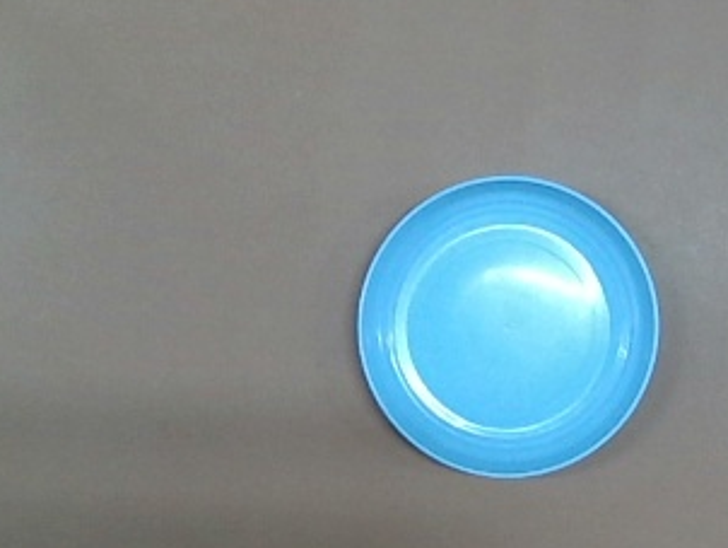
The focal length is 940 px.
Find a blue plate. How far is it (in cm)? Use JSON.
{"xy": [509, 322], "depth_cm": 63.0}
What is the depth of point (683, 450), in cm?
63.6
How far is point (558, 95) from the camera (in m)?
0.62
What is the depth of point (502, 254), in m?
0.63
